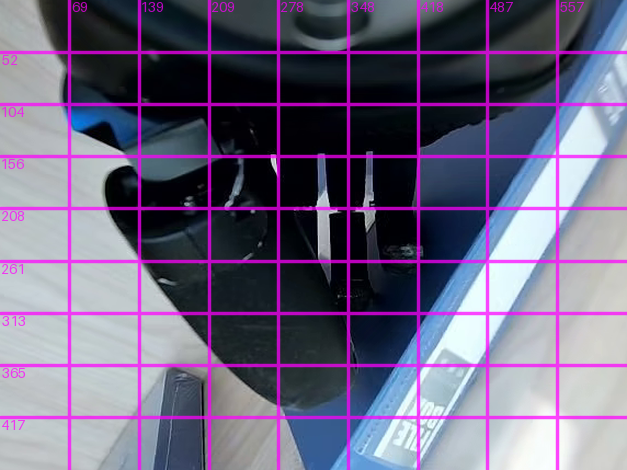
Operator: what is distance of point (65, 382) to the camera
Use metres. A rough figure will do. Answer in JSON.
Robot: {"answer_m": 0.33}
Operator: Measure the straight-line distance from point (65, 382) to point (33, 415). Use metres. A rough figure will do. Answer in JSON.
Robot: {"answer_m": 0.04}
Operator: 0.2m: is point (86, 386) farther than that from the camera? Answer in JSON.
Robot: {"answer": true}
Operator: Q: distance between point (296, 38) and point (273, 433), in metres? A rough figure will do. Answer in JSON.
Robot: {"answer_m": 0.22}
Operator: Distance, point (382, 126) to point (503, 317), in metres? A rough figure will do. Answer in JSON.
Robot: {"answer_m": 0.10}
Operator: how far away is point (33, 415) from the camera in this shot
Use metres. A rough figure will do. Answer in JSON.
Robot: {"answer_m": 0.33}
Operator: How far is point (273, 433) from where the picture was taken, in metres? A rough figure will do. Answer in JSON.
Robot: {"answer_m": 0.21}
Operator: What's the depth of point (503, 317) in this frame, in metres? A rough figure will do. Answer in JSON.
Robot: {"answer_m": 0.12}
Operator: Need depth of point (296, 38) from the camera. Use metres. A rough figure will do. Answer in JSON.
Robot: {"answer_m": 0.05}
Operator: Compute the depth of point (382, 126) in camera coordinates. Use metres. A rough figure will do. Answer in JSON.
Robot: {"answer_m": 0.07}
